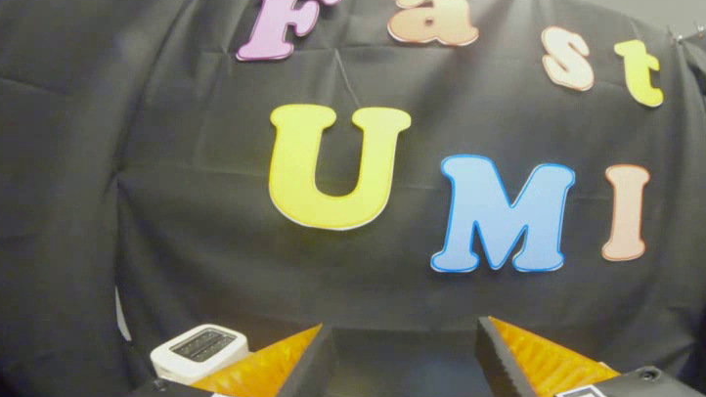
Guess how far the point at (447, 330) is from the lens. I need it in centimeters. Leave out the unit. 69.5
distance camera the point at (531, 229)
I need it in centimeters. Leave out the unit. 68.9
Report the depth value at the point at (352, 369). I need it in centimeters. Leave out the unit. 48.6
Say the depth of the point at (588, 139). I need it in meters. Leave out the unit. 0.668
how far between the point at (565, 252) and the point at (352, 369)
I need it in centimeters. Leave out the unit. 61.5
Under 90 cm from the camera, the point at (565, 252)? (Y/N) Y
